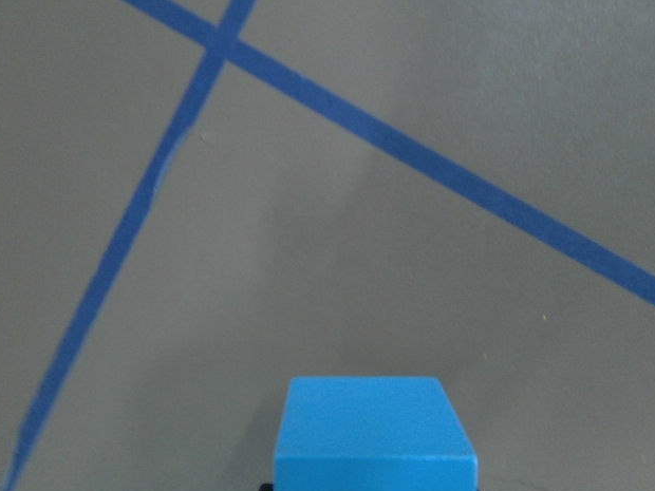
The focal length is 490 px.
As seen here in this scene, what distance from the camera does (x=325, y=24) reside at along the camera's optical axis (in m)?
0.21

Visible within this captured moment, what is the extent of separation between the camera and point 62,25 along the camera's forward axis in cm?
21.8

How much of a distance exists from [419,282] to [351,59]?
100 mm

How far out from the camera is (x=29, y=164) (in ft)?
0.73

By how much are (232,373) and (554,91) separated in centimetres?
18.4

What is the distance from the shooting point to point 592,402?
0.21 meters

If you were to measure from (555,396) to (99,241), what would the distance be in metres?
0.21

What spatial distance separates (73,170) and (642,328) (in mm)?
258

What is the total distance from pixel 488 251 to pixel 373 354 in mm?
67

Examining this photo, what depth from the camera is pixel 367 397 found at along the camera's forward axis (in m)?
0.15

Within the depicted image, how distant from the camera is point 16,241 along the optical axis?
0.744 feet

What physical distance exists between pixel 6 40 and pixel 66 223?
8.8 cm

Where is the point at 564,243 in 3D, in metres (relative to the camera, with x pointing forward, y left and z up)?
(0.205, -0.099, 0.001)

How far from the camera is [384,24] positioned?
0.20 meters

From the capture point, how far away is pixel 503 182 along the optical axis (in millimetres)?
205

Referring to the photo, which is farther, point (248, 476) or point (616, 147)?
point (248, 476)

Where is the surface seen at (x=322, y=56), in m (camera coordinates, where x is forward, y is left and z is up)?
(0.208, 0.002, 0.081)

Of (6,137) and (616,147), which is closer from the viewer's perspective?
(616,147)

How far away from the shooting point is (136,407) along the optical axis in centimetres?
22.6

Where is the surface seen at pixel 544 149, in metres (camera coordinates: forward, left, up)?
(0.203, -0.090, 0.040)

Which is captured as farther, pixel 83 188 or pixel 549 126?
pixel 83 188
